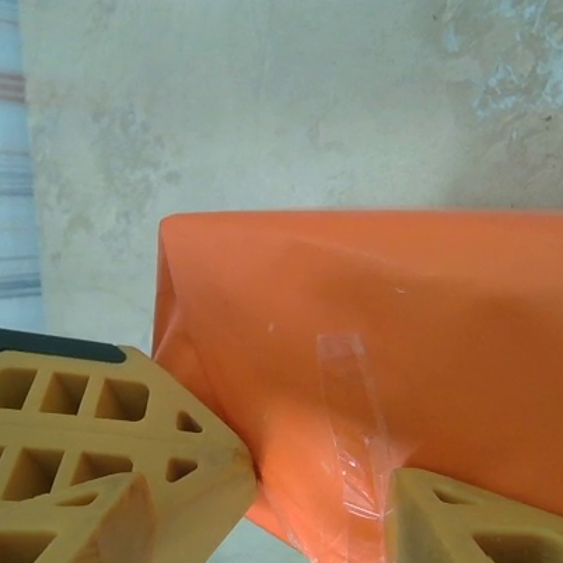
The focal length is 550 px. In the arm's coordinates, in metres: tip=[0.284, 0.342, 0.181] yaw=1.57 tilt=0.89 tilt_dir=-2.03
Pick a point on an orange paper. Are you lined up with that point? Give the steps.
Orange paper: at (521, 356)
Spot straight below the gripper: (321, 473)
Gap right in the image ≈ 0.035 m
Gap up in the image ≈ 0.028 m
Image right, in the arm's axes = (cos(yaw), sin(yaw)) = (cos(1.57), sin(1.57)) = (0.001, 1.000)
Image up, in the arm's axes = (-sin(yaw), cos(yaw)) = (-1.000, 0.001)
Move = gap right * image right + gap up * image up = 0.035 * (0.001, 1.000) + 0.028 * (-1.000, 0.001) = (-0.028, 0.035) m
Goal = tip + move = (0.284, 0.342) + (-0.028, 0.035) = (0.256, 0.377) m
Distance to move = sqrt((-0.028)^2 + 0.035^2) = 0.045 m
Lined up (within 0.02 m)? 0.045 >= 0.02, so no
